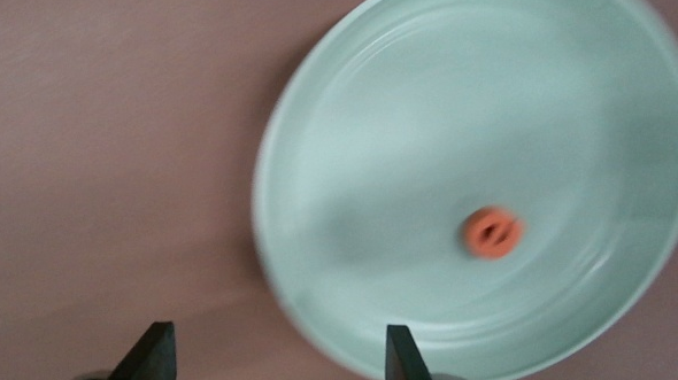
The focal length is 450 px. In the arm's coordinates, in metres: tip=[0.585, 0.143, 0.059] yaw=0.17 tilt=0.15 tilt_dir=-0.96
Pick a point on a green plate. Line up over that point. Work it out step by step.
Green plate: at (508, 79)
Going straight down, the gripper lands at: (282, 294)
Error right in the picture ≈ 0.106 m
Error up in the picture ≈ 0.091 m
Picture right, in the arm's axes = (cos(yaw), sin(yaw)) = (cos(0.17), sin(0.17)) = (0.986, 0.169)
Picture up, in the arm's axes = (-sin(yaw), cos(yaw)) = (-0.169, 0.986)
Move = error right * picture right + error up * picture up = 0.106 * (0.986, 0.169) + 0.091 * (-0.169, 0.986) = (0.089, 0.108) m
Goal = tip + move = (0.585, 0.143) + (0.089, 0.108) = (0.674, 0.251) m
Distance to move = sqrt(0.089^2 + 0.108^2) = 0.140 m
Lined up before moving (within 0.02 m)? 0.140 >= 0.02, so no
